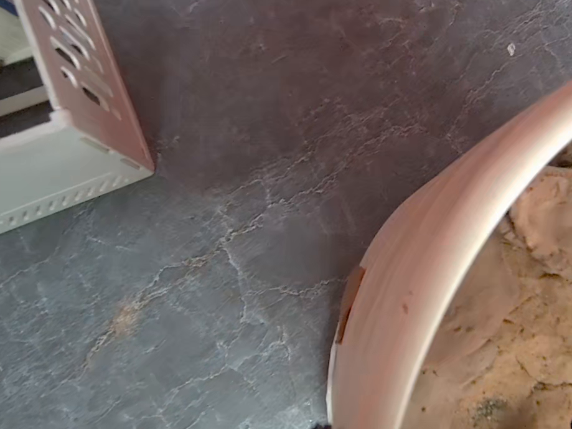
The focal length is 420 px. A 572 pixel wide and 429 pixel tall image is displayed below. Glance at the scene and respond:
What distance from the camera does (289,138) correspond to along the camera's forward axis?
0.816 ft

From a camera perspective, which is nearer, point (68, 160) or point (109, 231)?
point (68, 160)

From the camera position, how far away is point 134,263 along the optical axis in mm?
246

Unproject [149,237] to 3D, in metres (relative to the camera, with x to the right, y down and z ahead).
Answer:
(-0.072, 0.012, 0.247)

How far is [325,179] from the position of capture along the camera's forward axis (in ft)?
0.807

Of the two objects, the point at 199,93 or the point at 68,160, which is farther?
the point at 199,93

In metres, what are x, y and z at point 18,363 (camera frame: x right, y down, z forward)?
(-0.135, 0.072, 0.244)

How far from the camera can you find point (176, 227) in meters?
0.247

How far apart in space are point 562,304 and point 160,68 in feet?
0.759

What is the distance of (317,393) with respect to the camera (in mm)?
236

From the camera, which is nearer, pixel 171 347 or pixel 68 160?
pixel 68 160

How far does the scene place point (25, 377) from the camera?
24.4cm

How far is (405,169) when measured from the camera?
24.5 cm

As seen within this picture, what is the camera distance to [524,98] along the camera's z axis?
0.246 meters

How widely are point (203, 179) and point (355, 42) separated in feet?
0.391

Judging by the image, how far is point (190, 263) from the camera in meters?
0.245

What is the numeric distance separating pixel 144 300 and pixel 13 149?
10.5 cm

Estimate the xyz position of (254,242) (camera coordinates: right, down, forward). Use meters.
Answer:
(-0.015, 0.015, 0.245)

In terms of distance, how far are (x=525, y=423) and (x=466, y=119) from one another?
0.564 ft

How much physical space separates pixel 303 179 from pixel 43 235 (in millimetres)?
141

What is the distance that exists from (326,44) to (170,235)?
0.139 metres
